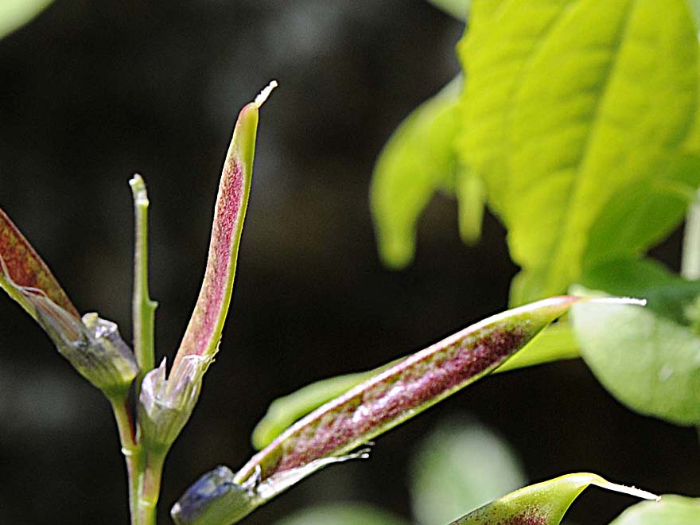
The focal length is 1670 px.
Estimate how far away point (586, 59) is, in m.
0.17
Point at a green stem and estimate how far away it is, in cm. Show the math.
Pixel: (141, 279)
Endpoints: (138, 174), (145, 375)
Span in the image = √((145 − 138)² + (375 − 174)²) = 201 px
Actual span ≈ 1.5 cm
Depth = focal length × actual span / span in the image = 1670 × 1.5 / 201 = 12.5 cm
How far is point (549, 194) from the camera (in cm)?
16.9
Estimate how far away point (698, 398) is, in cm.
14.0
